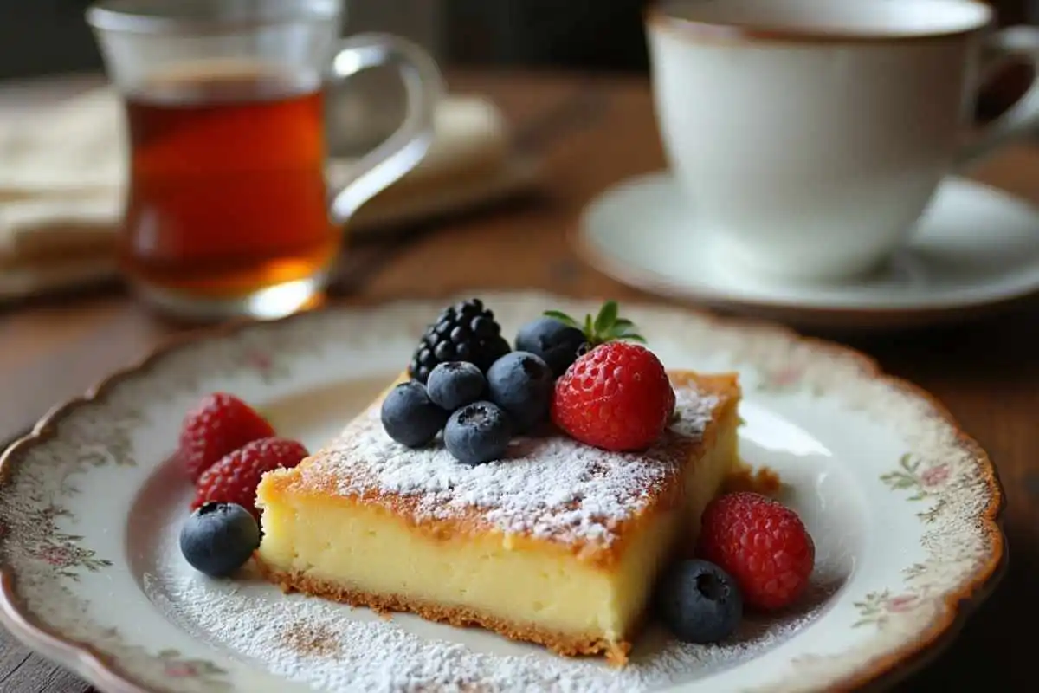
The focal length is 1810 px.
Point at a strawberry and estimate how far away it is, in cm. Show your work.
Position in the image: (613, 389)
Opposite edges: (603, 307), (623, 450)
Size in the image = sqrt((623 - 603)^2 + (450 - 307)^2) = 144 px
Real size: about 2.8 cm
Distance = focal length * real size / size in the image = 1810 * 2.8 / 144 = 35.2 cm
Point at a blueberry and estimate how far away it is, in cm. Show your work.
Position in the image: (700, 602)
Opposite edges: (665, 574), (734, 630)
Size in the image = sqrt((734 - 665)^2 + (630 - 574)^2) = 89 px
Real size: about 1.6 cm
Distance = focal length * real size / size in the image = 1810 * 1.6 / 89 = 32.5 cm
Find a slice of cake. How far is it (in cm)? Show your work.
Position in the image: (502, 526)
Opposite edges: (261, 547), (718, 493)
Size in the image = sqrt((718 - 261)^2 + (547 - 493)^2) = 460 px
Real size: about 8.8 cm
Distance = focal length * real size / size in the image = 1810 * 8.8 / 460 = 34.6 cm
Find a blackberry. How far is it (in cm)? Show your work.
Position in the image: (459, 340)
Opposite edges: (407, 366), (497, 323)
Size in the image = sqrt((497 - 407)^2 + (366 - 323)^2) = 100 px
Real size: about 2.1 cm
Distance = focal length * real size / size in the image = 1810 * 2.1 / 100 = 38.0 cm
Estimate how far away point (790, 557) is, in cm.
33.7
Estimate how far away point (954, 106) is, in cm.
44.9
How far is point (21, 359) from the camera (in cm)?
44.7
